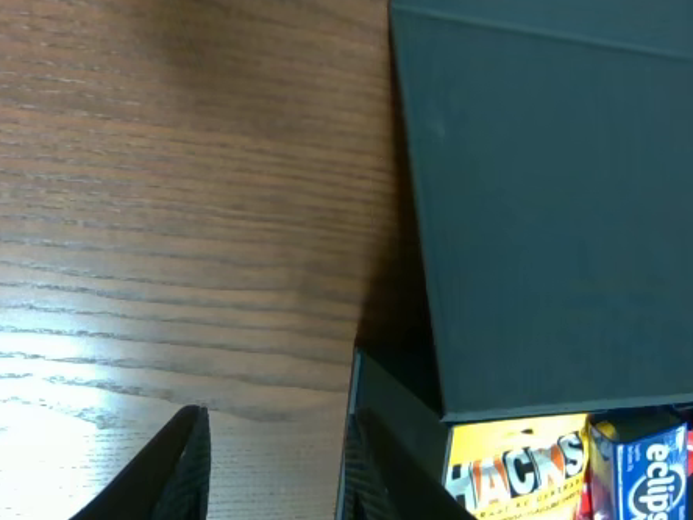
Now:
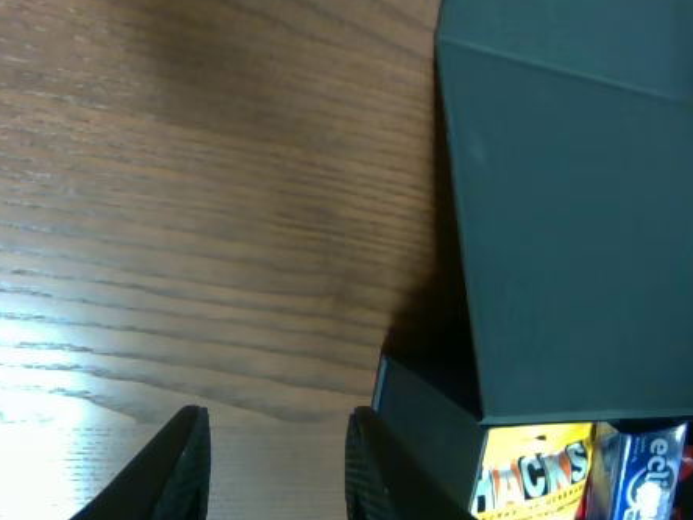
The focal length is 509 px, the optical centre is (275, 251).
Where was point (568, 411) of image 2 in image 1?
[540, 404]
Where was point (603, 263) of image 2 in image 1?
[585, 240]
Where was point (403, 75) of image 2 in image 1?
[356, 50]
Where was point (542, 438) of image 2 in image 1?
[528, 431]
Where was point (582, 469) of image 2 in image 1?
[578, 461]
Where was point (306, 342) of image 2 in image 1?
[271, 339]
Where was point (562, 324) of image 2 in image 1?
[537, 308]
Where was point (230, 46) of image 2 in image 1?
[161, 33]
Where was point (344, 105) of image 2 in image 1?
[292, 87]
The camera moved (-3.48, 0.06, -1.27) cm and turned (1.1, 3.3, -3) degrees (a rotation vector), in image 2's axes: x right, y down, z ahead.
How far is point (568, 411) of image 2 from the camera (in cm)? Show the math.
In image 1: (540, 404)
Lens distortion: small
With the camera's turn undone = (540, 404) rotated by (-1.1, -3.3, 3) degrees = (497, 423)
Shift in x = 497 - 568 = -71 px
Pixels from centre = 497 - 275 = 222 px
Depth = (focal length × move right - pixels from centre × move ahead) / shift = (509 × (-3.48) - 222 × (-1.27)) / (-71) = (-1771.32 - (-281.94)) / (-71) = -1489.38 / (-71) = 21.0 cm
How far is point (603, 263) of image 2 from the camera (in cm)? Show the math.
In image 1: (585, 240)
Lens distortion: small
With the camera's turn undone = (585, 240) rotated by (-1.1, -3.3, 3) degrees = (546, 265)
Shift in x = 546 - 603 = -57 px
Pixels from centre = 546 - 275 = 271 px
Depth = (focal length × move right - pixels from centre × move ahead) / shift = (509 × (-3.48) - 271 × (-1.27)) / (-57) = (-1771.32 - (-344.17)) / (-57) = -1427.15 / (-57) = 25.0 cm
